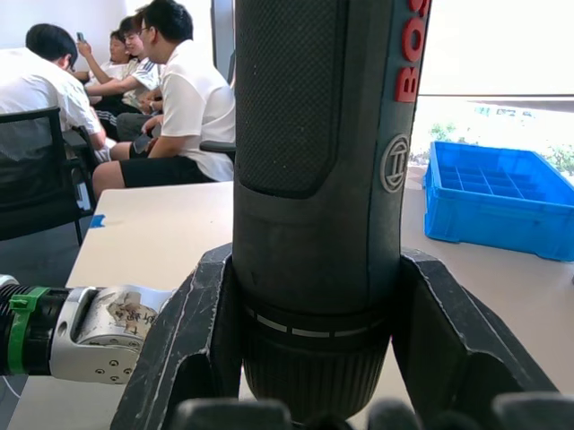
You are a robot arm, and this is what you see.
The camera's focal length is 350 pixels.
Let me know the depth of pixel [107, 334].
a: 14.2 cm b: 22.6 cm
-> b
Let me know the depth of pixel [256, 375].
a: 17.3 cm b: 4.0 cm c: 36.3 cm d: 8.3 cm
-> d
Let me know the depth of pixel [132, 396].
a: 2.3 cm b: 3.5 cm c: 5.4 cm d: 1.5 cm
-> c
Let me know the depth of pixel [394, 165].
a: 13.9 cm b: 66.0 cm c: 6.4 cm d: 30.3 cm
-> c
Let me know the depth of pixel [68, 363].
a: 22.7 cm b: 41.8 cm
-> a
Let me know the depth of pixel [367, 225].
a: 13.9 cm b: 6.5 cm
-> b
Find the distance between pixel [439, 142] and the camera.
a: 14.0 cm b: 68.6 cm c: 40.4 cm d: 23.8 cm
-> b
